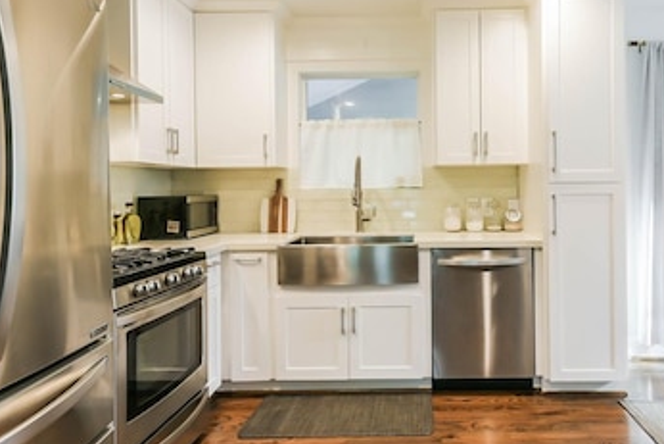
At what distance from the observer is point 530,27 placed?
3.29 m

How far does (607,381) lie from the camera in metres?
3.12

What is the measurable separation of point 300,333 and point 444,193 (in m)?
1.44

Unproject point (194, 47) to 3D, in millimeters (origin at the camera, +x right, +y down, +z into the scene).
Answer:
(-887, -1173, 3720)

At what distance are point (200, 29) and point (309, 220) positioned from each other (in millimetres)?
1496

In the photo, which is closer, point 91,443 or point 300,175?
point 91,443

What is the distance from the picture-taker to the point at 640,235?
374cm

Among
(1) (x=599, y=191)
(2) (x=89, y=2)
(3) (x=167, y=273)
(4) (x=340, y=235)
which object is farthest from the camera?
(4) (x=340, y=235)

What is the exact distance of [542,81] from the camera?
10.0 feet

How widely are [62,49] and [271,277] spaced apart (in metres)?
2.25

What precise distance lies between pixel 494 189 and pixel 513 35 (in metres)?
1.10

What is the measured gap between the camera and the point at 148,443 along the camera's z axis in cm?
237

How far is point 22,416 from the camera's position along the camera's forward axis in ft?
3.96

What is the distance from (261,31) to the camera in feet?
12.0

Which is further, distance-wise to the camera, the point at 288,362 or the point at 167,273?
the point at 288,362

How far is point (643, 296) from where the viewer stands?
148 inches

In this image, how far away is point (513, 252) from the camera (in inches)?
126

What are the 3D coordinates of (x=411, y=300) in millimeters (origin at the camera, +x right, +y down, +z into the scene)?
(502, 474, 3295)

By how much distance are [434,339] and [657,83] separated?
2.49m

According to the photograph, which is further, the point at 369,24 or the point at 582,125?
the point at 369,24

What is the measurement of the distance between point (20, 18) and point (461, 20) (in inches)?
112

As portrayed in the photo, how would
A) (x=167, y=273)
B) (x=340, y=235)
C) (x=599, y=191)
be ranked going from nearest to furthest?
(x=167, y=273), (x=599, y=191), (x=340, y=235)

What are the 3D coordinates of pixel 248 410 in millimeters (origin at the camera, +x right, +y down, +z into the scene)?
(-450, 1073, 3311)
